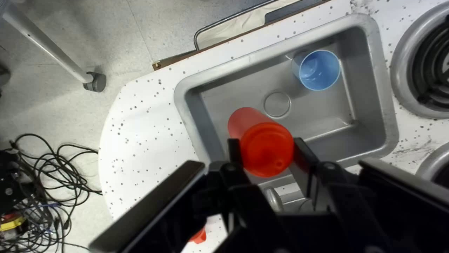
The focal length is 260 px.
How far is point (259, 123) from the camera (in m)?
0.16
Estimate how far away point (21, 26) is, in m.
0.67
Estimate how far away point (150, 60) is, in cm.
89.3
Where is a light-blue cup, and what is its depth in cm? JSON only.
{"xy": [315, 65], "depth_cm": 37.3}
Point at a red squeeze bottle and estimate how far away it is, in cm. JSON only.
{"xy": [265, 138], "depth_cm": 15.2}
